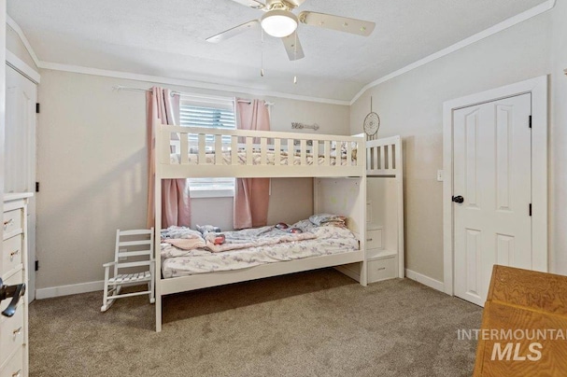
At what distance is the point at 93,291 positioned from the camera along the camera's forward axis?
2.87 meters

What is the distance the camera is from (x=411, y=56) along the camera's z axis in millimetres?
2940

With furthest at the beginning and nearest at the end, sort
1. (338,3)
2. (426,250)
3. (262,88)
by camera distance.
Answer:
(262,88) > (426,250) > (338,3)

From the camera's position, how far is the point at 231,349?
187 cm

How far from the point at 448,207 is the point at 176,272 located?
2650 millimetres

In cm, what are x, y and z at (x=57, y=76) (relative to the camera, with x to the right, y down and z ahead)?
(-230, -114, 275)

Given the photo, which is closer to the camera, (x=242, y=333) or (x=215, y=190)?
(x=242, y=333)

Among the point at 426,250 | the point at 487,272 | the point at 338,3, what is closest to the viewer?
the point at 338,3

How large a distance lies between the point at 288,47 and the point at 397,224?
2312mm

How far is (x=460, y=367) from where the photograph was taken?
1.66 meters

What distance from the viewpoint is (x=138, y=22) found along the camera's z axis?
7.53ft

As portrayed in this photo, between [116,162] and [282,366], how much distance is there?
2645 millimetres

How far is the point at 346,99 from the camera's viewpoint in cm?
416

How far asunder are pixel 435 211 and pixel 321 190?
1439 mm

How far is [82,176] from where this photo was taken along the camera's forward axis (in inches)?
112

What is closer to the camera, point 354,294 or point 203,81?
point 354,294

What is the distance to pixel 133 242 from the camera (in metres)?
2.84

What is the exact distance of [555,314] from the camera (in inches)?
42.2

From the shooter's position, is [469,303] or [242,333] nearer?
[242,333]

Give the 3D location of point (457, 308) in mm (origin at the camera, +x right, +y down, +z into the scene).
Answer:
(1582, 1094, 2423)

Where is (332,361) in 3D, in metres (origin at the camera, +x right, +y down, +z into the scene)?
(0.32, 1.13, 1.74)

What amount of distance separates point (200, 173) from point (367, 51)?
216 centimetres

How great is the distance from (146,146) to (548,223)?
380 centimetres
